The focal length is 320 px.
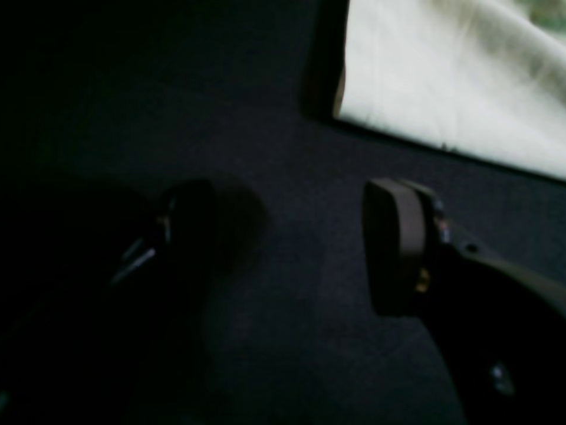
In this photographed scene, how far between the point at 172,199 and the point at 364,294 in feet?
0.333

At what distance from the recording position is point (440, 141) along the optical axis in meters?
0.157

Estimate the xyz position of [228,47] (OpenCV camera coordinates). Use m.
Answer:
(-0.027, -0.082, 0.161)

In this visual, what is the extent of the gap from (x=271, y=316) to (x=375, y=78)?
12.2 centimetres

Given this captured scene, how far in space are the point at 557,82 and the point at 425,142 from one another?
0.271 feet

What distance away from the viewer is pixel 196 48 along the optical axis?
0.524 feet

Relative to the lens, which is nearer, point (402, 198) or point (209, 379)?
point (402, 198)

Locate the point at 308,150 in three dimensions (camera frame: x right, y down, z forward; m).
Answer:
(0.013, -0.030, 0.157)

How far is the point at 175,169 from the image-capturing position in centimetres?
15.0

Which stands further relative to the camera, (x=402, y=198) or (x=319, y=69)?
(x=319, y=69)

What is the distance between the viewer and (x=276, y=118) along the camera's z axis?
158 mm

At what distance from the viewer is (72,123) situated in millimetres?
150

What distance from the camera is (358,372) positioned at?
0.144 m

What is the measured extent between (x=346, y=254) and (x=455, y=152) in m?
0.079

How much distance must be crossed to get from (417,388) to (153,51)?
0.203 m

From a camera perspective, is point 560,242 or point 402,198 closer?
point 402,198

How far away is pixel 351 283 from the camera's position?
150mm

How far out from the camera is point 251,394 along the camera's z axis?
0.139 metres

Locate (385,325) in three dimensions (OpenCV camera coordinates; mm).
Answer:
(48, 53, 148)

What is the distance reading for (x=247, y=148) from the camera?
15.4cm

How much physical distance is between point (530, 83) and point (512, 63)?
0.048 ft
